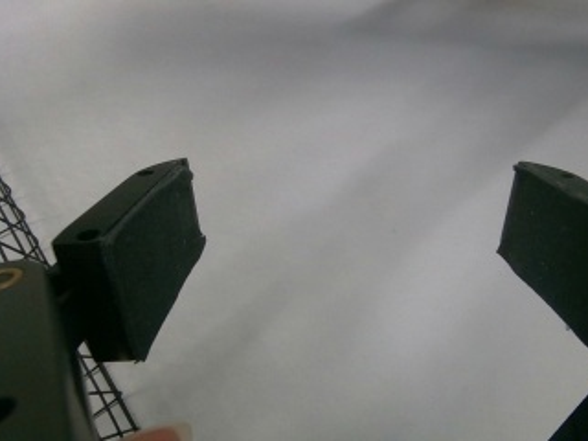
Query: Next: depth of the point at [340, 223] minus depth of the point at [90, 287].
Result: 9.8 cm
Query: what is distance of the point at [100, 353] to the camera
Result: 7.9 cm
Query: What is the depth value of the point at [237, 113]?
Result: 18.9 cm
